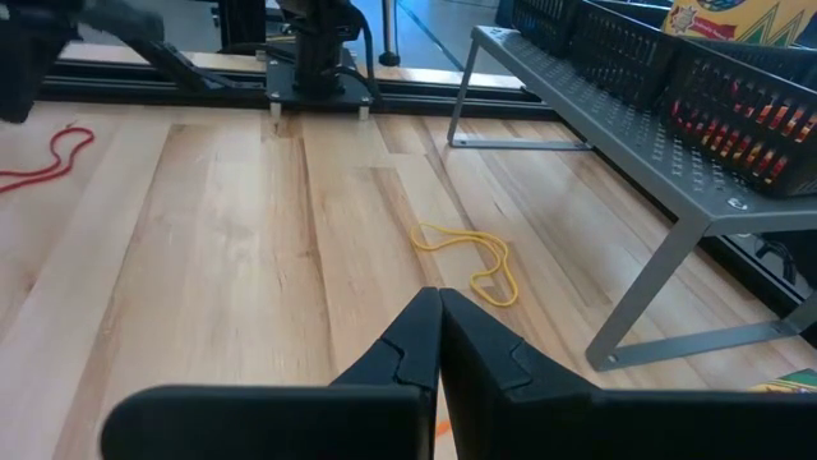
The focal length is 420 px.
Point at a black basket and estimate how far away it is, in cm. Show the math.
Pixel: (738, 113)
Edge pixels: (728, 166), (766, 73)
Apparent span = √((766 - 728)² + (166 - 73)²) = 100 px
True span ≈ 5.1 cm
Distance = focal length · true span / apparent span = 420 · 5.1 / 100 = 21.4 cm
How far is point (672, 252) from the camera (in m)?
0.223
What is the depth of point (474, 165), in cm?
48.2
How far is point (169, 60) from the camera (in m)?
0.448
